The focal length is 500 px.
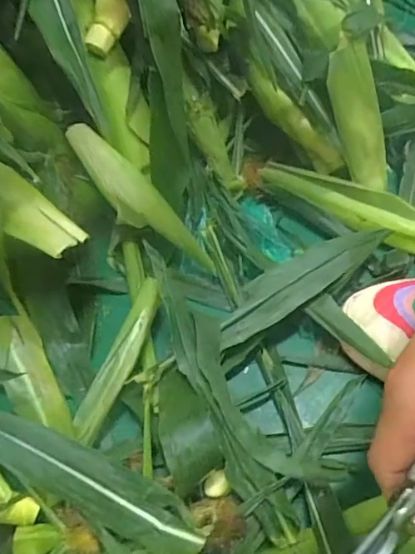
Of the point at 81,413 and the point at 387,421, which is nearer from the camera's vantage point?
the point at 387,421

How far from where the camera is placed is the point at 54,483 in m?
0.38

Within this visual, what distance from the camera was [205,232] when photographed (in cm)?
51.7

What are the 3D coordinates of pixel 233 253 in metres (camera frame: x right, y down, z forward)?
(0.026, -0.023, 0.501)

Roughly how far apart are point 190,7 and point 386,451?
40.3cm

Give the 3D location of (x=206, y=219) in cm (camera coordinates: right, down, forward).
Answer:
(0.0, -5.9, 52.0)

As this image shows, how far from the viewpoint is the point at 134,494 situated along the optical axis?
1.213 ft

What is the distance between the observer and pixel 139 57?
507mm

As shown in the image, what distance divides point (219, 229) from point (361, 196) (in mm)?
146

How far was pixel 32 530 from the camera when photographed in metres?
0.39

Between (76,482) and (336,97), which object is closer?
(76,482)

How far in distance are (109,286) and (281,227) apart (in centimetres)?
19.0

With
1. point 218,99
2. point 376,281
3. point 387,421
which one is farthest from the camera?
point 218,99

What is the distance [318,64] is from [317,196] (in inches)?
4.95

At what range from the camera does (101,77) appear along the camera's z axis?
0.48 metres

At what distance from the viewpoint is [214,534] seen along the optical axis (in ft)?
1.13

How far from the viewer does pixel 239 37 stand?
500mm

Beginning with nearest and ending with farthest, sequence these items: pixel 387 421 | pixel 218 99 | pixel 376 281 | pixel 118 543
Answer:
pixel 387 421, pixel 118 543, pixel 376 281, pixel 218 99

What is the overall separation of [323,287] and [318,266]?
19 mm

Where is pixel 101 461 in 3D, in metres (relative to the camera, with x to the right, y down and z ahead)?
(-0.082, 0.143, 0.387)

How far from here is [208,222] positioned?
20.33 inches

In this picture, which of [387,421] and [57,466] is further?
[57,466]

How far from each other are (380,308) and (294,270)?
80 mm
